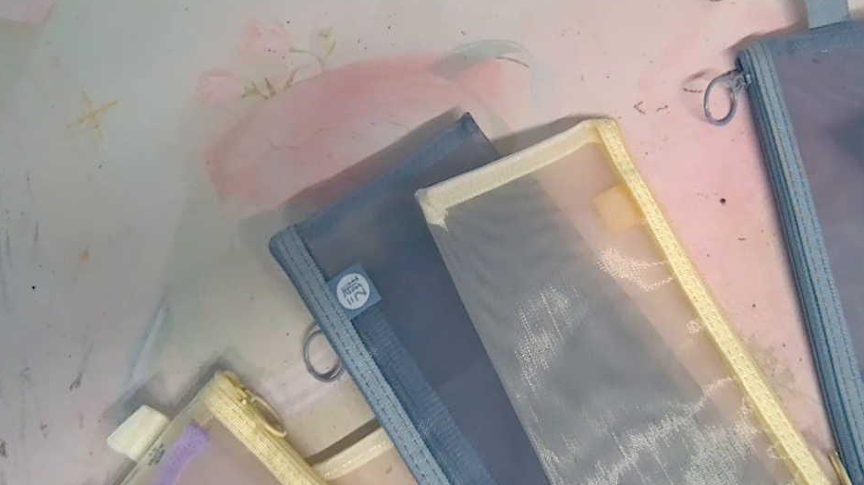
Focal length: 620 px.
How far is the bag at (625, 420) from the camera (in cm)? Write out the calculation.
Physical size ≈ 11.0 cm
Opposite edges: (541, 464), (749, 357)
Size in the image = √((749 − 541)² + (464 − 357)²) = 234 px
Distance = focal length × physical size / size in the image = 620 × 11.0 / 234 = 29.1 cm
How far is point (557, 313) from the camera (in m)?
0.303
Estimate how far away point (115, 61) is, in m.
0.353
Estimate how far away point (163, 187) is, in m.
0.330
